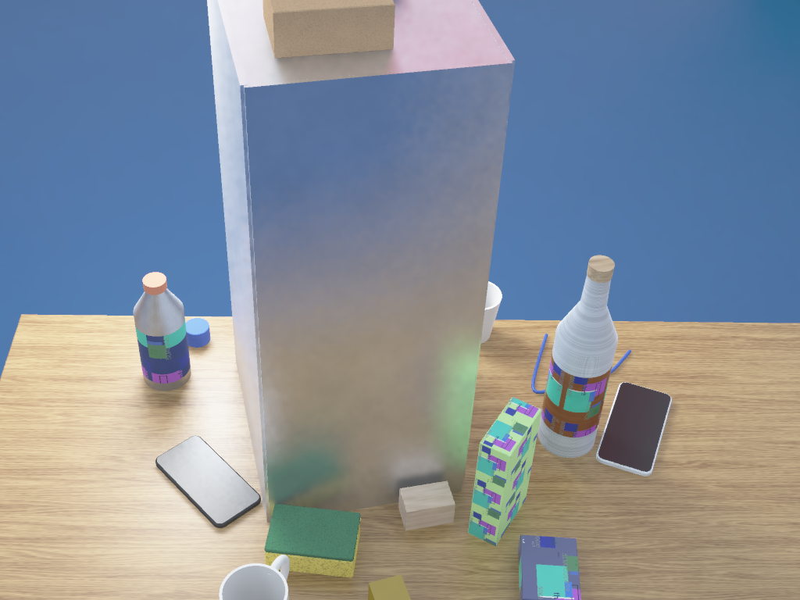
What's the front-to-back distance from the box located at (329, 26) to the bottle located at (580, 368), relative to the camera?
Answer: around 0.37 m
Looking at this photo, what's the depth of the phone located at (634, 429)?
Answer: around 1.52 m
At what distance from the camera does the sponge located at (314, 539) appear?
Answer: around 1.33 m
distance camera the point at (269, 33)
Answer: around 1.04 m
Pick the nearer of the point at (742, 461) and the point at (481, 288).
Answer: the point at (481, 288)
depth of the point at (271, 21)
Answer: around 1.01 m
